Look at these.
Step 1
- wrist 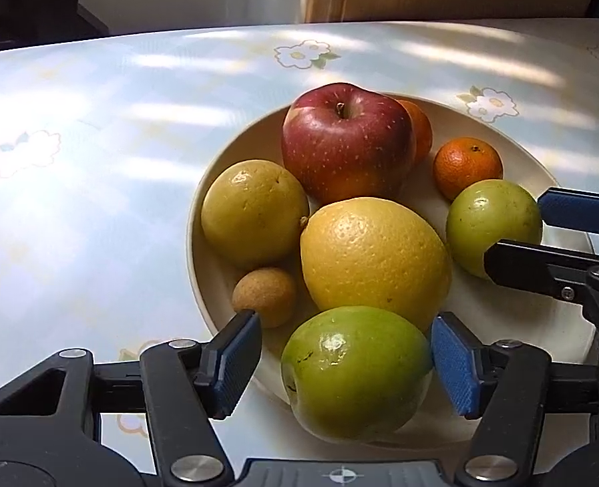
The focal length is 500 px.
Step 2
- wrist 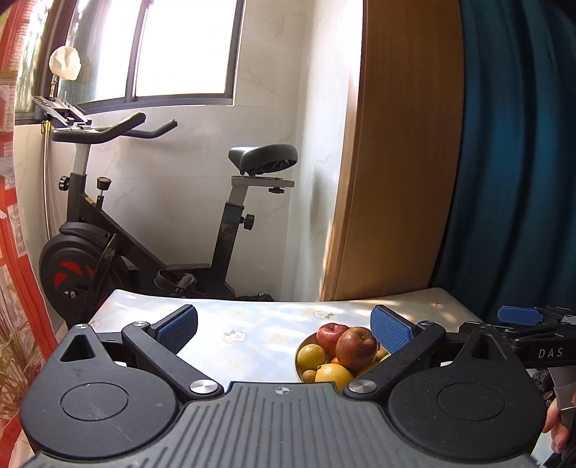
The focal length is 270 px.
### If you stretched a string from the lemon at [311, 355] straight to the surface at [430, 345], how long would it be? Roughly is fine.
Roughly 35 cm

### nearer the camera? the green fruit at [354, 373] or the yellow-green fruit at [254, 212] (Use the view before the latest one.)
The green fruit

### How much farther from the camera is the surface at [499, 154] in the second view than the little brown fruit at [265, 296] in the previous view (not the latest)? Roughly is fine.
30 cm

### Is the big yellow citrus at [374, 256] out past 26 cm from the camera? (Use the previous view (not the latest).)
No

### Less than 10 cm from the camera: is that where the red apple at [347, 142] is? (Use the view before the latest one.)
No

